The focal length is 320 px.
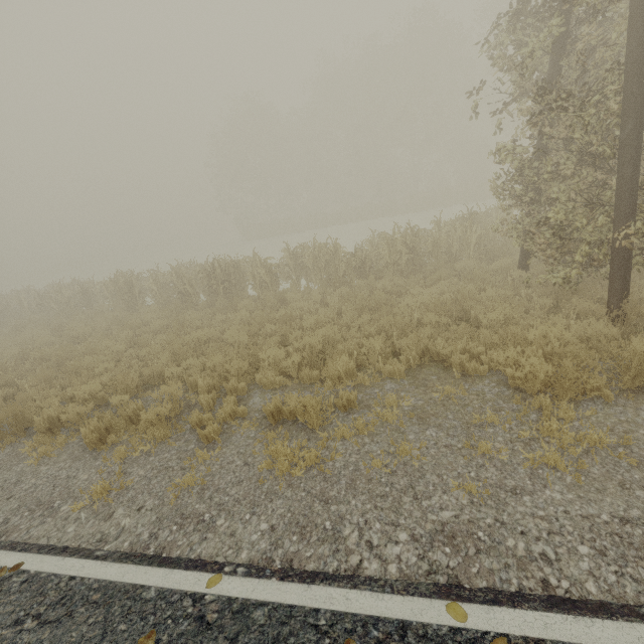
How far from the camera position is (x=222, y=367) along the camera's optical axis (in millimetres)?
7207

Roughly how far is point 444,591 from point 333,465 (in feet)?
5.95

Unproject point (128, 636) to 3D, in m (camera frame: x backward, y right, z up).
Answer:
(-2.70, -1.62, -2.64)

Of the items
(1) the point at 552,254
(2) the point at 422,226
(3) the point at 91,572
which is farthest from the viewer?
(2) the point at 422,226

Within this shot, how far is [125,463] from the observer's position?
5.10 meters

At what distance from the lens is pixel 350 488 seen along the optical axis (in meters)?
3.81

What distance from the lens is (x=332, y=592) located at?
2.72m

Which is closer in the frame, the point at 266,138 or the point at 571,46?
the point at 571,46

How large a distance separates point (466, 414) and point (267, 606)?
10.8 ft

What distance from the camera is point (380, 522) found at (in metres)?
3.34

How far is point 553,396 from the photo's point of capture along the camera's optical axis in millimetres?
4426

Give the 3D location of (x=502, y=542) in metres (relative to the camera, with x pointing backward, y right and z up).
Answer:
(-2.93, 1.64, -2.01)

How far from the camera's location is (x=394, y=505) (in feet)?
11.5

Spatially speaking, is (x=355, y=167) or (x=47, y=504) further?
(x=355, y=167)

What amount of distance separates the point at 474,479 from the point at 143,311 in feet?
47.7

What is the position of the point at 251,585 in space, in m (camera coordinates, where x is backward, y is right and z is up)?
(-2.90, -0.64, -2.37)

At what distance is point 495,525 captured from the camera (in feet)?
10.1

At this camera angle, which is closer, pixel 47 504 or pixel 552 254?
pixel 47 504

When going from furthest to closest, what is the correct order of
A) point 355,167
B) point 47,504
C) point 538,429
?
point 355,167 → point 47,504 → point 538,429
